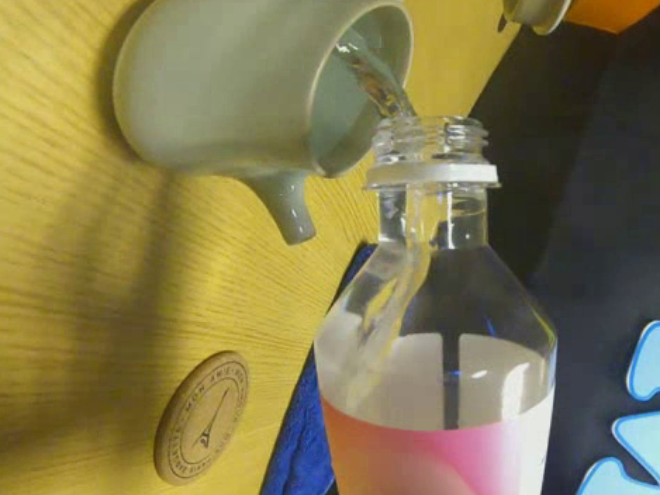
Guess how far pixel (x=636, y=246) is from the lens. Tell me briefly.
Looks like 548 millimetres.
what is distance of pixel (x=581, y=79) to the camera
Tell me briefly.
That's 638 millimetres.
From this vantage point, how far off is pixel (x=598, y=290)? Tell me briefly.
Close to 541 millimetres.
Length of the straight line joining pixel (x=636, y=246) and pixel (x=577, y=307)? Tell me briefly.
Somewhere around 149 millimetres.
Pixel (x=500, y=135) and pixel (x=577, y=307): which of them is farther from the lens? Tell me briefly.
My answer is pixel (x=500, y=135).
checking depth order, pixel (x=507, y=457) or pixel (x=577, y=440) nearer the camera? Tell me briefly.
Pixel (x=507, y=457), it seems.
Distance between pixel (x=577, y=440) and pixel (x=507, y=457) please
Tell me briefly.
My estimate is 540 millimetres.
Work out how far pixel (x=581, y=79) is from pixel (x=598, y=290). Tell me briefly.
They're about 424 millimetres apart.
